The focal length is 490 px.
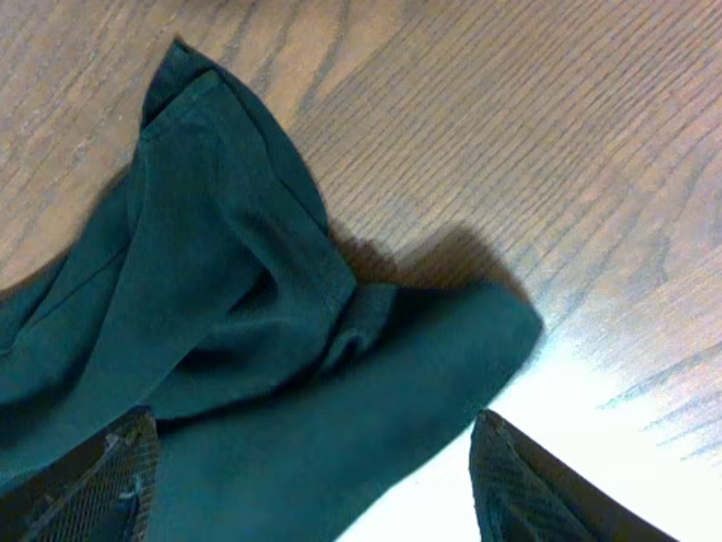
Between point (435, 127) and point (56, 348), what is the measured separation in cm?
22.2

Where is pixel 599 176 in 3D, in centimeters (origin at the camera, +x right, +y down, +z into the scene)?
(11.4, -4.5, 24.5)

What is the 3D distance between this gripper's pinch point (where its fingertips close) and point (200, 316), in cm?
14.9

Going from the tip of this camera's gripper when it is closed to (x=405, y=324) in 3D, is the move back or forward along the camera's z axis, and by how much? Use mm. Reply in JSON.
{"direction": "forward", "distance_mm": 151}

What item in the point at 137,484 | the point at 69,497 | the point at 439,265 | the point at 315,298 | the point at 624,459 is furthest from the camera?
the point at 624,459

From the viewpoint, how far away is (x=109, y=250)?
23.6 centimetres

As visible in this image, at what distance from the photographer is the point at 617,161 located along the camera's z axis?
0.244m

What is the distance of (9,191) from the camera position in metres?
0.238

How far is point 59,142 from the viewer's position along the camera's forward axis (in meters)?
0.234

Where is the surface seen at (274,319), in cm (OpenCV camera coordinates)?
(-4.1, 2.3, 22.9)

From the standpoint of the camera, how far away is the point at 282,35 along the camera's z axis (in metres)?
0.226

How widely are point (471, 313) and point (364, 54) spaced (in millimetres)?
133

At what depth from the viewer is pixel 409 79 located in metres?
0.232

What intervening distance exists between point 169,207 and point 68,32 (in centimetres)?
10.0

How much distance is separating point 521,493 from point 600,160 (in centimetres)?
20.8

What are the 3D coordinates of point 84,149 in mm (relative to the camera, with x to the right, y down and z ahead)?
(-140, -62, 235)

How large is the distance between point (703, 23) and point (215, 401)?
288 millimetres

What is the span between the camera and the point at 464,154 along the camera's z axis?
0.241 m

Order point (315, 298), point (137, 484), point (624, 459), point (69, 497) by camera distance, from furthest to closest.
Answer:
point (624, 459), point (315, 298), point (137, 484), point (69, 497)

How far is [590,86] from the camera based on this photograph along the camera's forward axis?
235mm

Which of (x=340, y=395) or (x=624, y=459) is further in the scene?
(x=624, y=459)

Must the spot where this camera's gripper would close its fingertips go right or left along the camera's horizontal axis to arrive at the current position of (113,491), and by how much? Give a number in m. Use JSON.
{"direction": "left", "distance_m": 0.030}

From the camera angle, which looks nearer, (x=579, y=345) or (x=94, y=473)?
(x=94, y=473)

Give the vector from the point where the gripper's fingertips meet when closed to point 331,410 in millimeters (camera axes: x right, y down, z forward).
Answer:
(-6, 36, 152)

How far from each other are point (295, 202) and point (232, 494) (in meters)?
0.160

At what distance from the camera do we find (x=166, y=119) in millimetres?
220

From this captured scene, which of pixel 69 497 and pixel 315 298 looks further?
pixel 315 298
